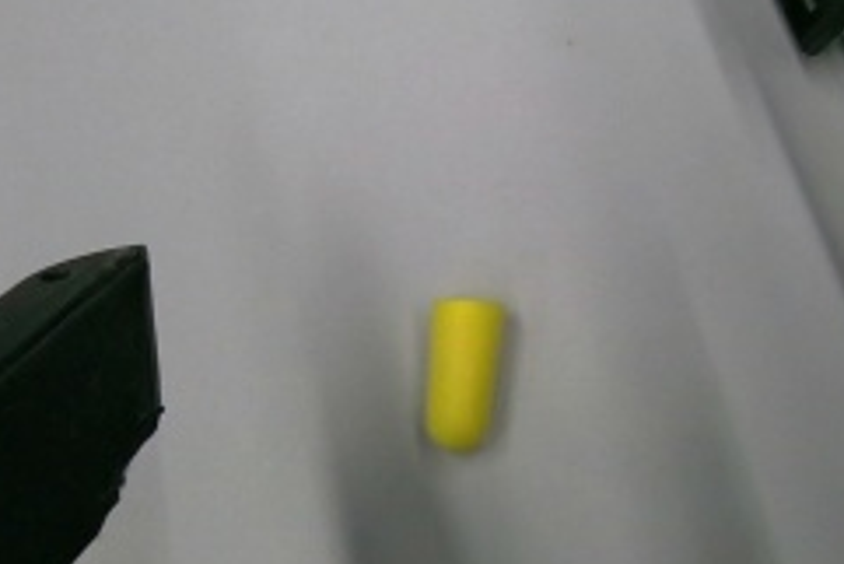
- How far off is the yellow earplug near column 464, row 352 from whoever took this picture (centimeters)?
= 12.2
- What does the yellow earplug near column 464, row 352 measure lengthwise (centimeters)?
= 2.4
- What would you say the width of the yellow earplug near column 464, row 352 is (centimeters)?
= 1.1
